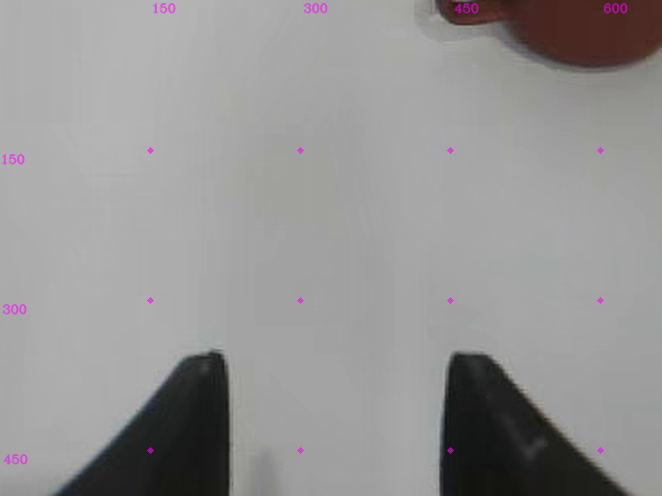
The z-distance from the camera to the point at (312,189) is 37.3 centimeters.
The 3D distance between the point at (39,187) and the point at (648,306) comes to 24.9 centimeters.
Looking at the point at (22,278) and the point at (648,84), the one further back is the point at (648,84).
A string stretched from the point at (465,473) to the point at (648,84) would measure 34.4 centimeters.
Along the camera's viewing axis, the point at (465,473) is 10.6 centimeters out.
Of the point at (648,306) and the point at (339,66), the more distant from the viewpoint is the point at (339,66).
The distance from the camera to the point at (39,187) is 37.6 centimeters.
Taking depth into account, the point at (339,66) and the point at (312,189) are 7.8 centimeters apart.
